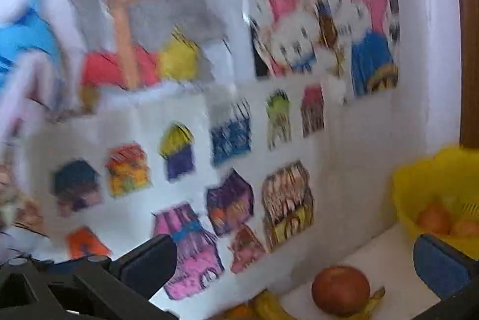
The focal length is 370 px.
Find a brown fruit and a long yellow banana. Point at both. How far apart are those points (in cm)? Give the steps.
Brown fruit: at (341, 290), depth ≈ 41.7 cm
Long yellow banana: at (267, 305), depth ≈ 42.6 cm
Offset across the image ≈ 9.2 cm
Depth offset = 42.6 − 41.7 = 0.9 cm
Straight-line distance = √(offset across the image² + depth offset²) = √(9.2² + 0.9²) = 9.2 cm
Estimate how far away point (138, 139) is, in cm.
31.7
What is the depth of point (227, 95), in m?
0.369
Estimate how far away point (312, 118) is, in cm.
45.2
